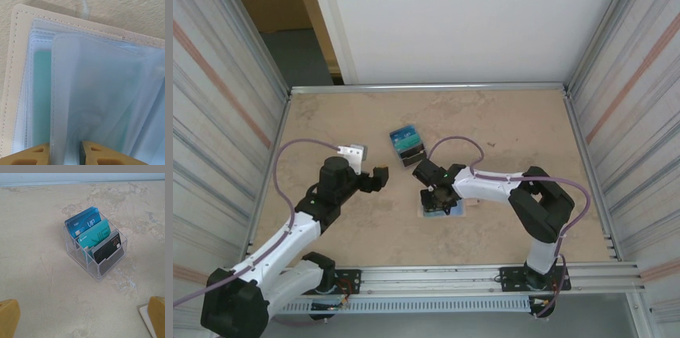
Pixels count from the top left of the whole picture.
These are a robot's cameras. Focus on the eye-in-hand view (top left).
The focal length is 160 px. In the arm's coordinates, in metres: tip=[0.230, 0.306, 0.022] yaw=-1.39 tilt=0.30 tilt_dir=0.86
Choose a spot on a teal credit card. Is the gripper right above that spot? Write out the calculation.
Teal credit card: at (42, 89)
Where the gripper would land: (67, 148)
Offset right in the picture ≈ -0.014 m
Offset up in the picture ≈ 0.036 m
Picture right, in the arm's axes = (cos(yaw), sin(yaw)) = (cos(-1.39), sin(-1.39)) = (0.180, -0.984)
Picture up, in the arm's axes = (-sin(yaw), cos(yaw)) = (0.984, 0.180)
Move = offset right · picture right + offset up · picture up = -0.014 · (0.180, -0.984) + 0.036 · (0.984, 0.180) = (0.033, 0.020) m
Target = tip + move = (0.230, 0.306) + (0.033, 0.020) = (0.263, 0.326) m
Length of the move = √(0.033² + 0.020²) = 0.039 m
Lined up (within 0.02 m)? 0.039 ≥ 0.02, so no
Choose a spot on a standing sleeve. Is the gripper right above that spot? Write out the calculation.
Standing sleeve: at (71, 96)
Where the gripper would land: (67, 148)
Offset right in the picture ≈ 0.003 m
Offset up in the picture ≈ 0.033 m
Picture right, in the arm's axes = (cos(yaw), sin(yaw)) = (cos(-1.39), sin(-1.39)) = (0.180, -0.984)
Picture up, in the arm's axes = (-sin(yaw), cos(yaw)) = (0.984, 0.180)
Move = offset right · picture right + offset up · picture up = 0.003 · (0.180, -0.984) + 0.033 · (0.984, 0.180) = (0.033, 0.003) m
Target = tip + move = (0.230, 0.306) + (0.033, 0.003) = (0.263, 0.309) m
Length of the move = √(0.033² + 0.003²) = 0.033 m
Lined up (within 0.02 m)? 0.033 ≥ 0.02, so no
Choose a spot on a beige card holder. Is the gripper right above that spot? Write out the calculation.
Beige card holder: at (10, 77)
Where the gripper would land: (67, 148)
Offset right in the picture ≈ -0.038 m
Offset up in the picture ≈ 0.042 m
Picture right, in the arm's axes = (cos(yaw), sin(yaw)) = (cos(-1.39), sin(-1.39)) = (0.180, -0.984)
Picture up, in the arm's axes = (-sin(yaw), cos(yaw)) = (0.984, 0.180)
Move = offset right · picture right + offset up · picture up = -0.038 · (0.180, -0.984) + 0.042 · (0.984, 0.180) = (0.034, 0.045) m
Target = tip + move = (0.230, 0.306) + (0.034, 0.045) = (0.264, 0.351) m
Length of the move = √(0.034² + 0.045²) = 0.056 m
Lined up (within 0.02 m)? 0.056 ≥ 0.02, so no
